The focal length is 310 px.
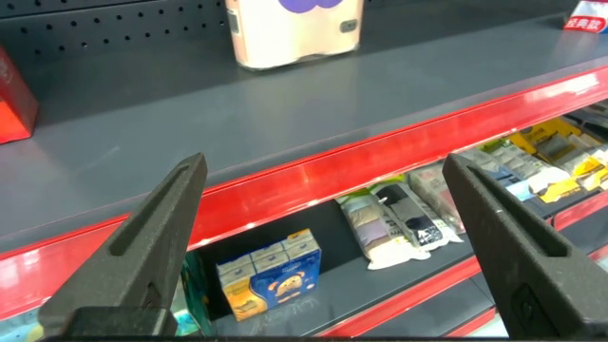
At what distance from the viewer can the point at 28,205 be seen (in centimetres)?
21.8

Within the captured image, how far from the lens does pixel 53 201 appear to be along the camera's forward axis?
21.9 centimetres

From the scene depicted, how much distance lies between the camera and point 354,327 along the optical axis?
57.1cm

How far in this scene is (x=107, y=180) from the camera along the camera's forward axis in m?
0.233

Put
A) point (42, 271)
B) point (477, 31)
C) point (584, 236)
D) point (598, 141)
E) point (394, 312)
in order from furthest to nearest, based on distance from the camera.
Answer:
point (584, 236) > point (598, 141) > point (394, 312) > point (477, 31) > point (42, 271)

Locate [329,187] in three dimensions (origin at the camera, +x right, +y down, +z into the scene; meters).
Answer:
(0.023, 0.011, 0.268)

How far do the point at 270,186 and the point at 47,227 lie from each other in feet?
0.501

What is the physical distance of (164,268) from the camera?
0.296 feet

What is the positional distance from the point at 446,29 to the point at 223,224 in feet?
1.355

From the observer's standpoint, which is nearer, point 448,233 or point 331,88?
point 331,88

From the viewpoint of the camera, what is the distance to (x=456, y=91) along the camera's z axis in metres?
0.308

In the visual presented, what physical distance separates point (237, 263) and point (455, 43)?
17.25 inches

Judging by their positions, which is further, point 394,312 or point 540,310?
point 394,312

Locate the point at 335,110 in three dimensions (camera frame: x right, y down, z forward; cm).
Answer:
(3.1, -6.0, 28.9)

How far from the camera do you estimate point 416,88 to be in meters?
0.314

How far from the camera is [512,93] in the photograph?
317 millimetres

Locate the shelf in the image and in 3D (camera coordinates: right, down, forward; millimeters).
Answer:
[284,104], at (-17, -68, 299)

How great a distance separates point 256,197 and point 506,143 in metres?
0.811
